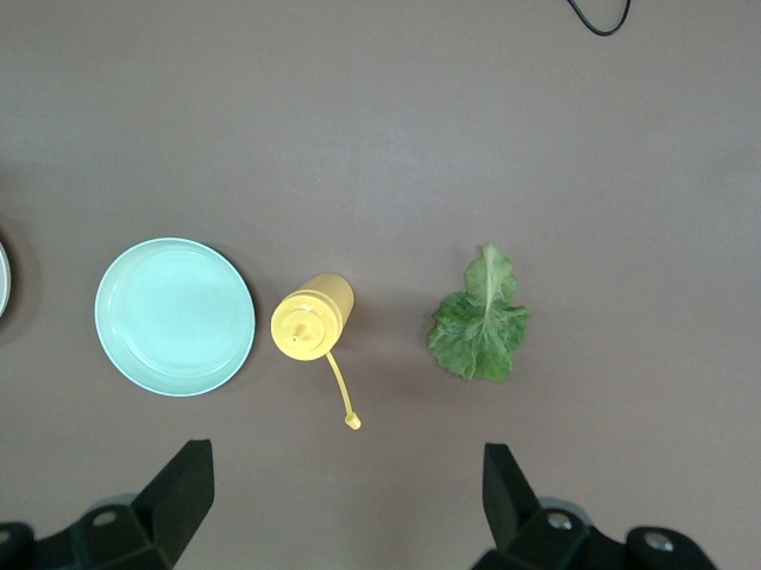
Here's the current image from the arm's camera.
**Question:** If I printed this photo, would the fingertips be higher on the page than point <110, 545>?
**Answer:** Yes.

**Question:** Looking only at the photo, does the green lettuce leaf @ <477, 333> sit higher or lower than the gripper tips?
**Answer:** Higher.

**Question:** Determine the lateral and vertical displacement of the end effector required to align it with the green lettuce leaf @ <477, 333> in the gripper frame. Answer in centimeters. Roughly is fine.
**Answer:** 13 centimeters to the right, 4 centimeters down.

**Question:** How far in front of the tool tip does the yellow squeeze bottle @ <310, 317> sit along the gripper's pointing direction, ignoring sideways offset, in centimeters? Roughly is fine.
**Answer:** 24 centimeters.

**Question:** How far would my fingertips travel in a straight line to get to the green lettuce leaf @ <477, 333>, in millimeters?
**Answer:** 419 millimeters.

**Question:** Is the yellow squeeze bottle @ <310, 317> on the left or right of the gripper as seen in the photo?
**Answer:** Left.

